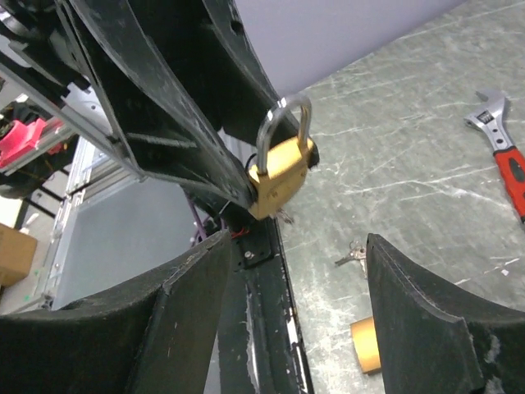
1. Is the gripper going to be short of the brass padlock at (279, 171) even after moving 58 mm in the direction it points? Answer yes or no.
No.
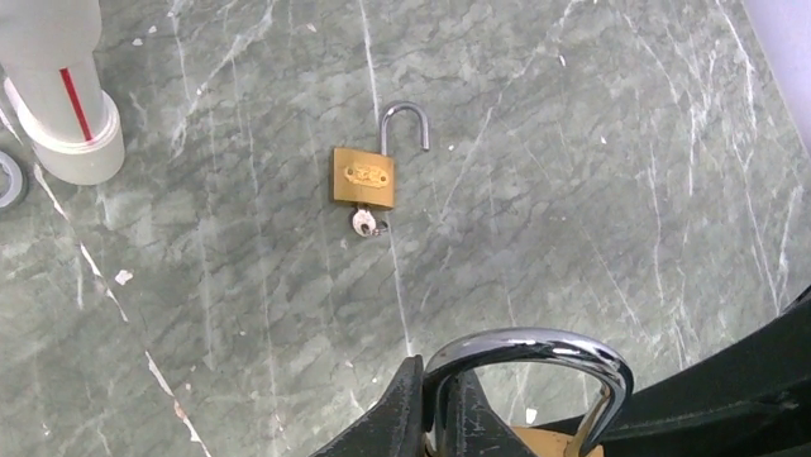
2. Is the gripper going to be short of the brass padlock at (362, 180) even after moving 400 mm in the direction it points? Answer yes or no.
No.
